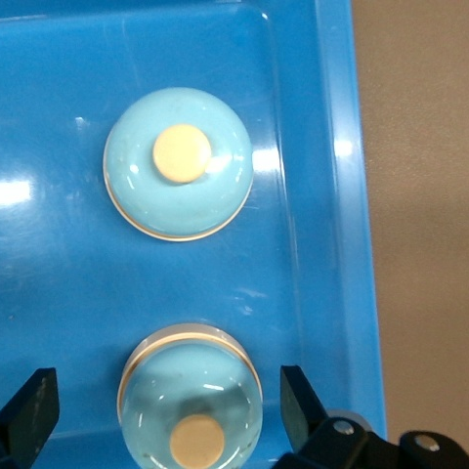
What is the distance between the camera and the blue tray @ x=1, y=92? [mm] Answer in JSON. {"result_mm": 167}
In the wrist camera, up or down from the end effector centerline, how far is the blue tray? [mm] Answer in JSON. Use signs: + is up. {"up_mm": 123}
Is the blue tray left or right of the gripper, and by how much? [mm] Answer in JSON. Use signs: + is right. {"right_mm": -75}
